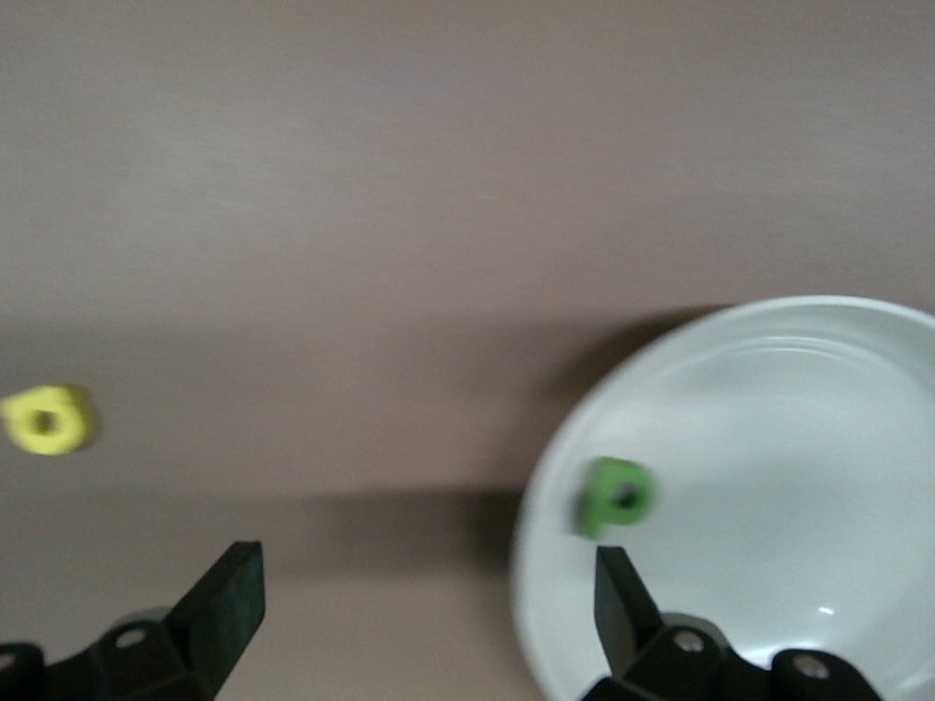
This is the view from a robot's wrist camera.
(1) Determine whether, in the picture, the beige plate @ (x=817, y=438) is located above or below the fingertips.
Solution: Above.
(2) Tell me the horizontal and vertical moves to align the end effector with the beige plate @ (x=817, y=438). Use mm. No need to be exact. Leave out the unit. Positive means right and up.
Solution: +143, +21
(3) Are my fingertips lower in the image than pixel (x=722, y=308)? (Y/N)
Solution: Y.
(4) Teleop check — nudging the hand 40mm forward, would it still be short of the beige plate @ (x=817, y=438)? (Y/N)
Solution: Y.
